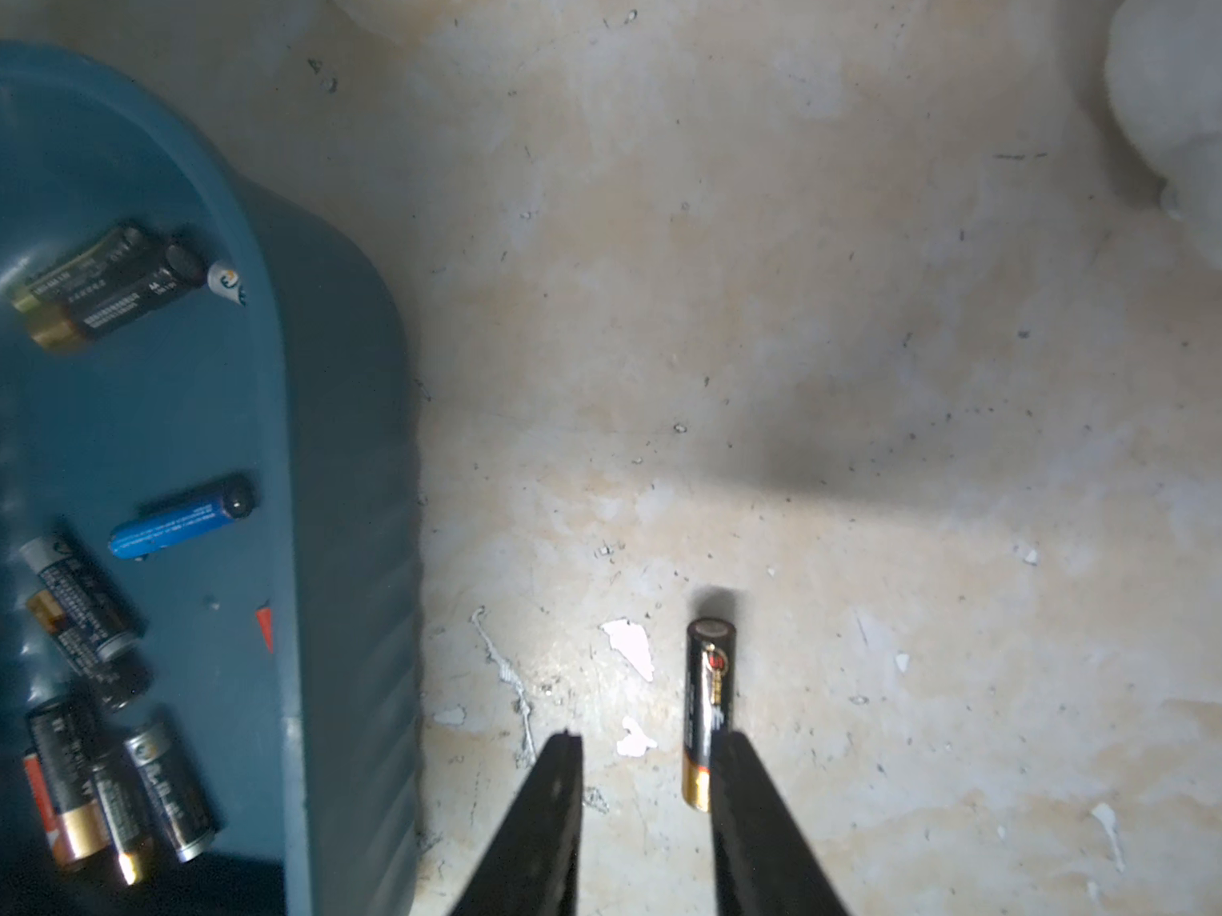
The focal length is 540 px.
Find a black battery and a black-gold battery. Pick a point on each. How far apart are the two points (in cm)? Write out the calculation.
Black battery: at (170, 782), depth ~ 17.3 cm
Black-gold battery: at (710, 633), depth ~ 14.8 cm
Gap across the image ~ 17.8 cm
Depth gap = 17.3 - 14.8 = 2.5 cm
Straight-line distance = sqrt(gap across the image**2 + depth gap**2) = sqrt(17.8**2 + 2.5**2) = 18.0 cm
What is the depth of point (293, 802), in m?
0.10
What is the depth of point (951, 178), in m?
0.14
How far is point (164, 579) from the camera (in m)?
0.17
